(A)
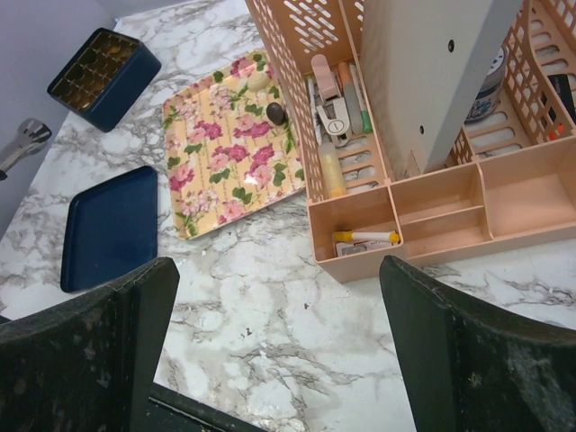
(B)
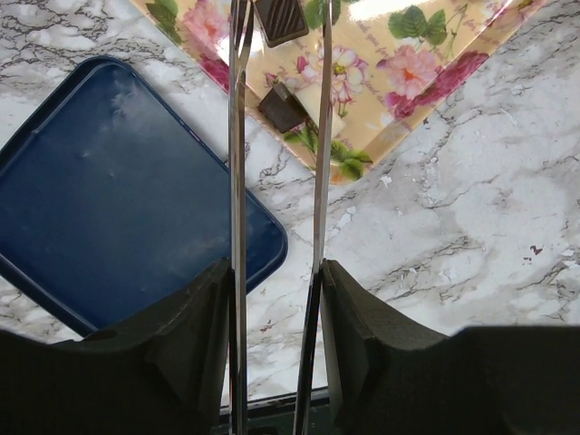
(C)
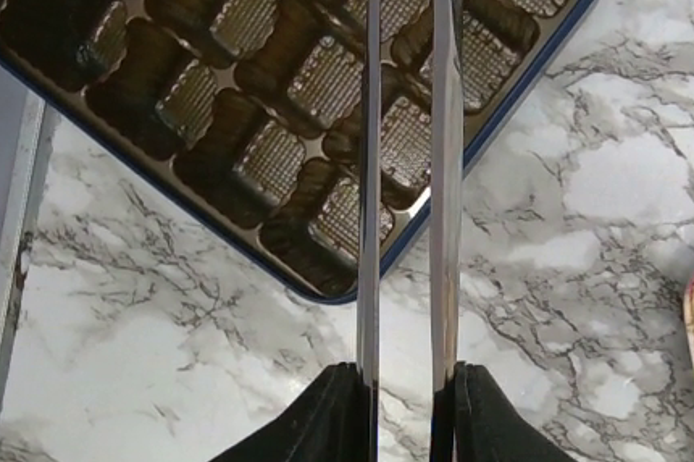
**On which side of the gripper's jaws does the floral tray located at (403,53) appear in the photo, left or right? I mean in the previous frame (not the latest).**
right

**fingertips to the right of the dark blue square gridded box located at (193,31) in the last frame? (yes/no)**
yes

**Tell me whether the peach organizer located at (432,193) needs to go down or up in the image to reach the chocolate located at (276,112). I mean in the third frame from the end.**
up

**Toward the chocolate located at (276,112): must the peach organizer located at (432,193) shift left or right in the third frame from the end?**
left

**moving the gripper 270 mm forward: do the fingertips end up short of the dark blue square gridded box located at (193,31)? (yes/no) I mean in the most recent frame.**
no

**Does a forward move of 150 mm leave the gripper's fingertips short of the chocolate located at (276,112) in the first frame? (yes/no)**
yes

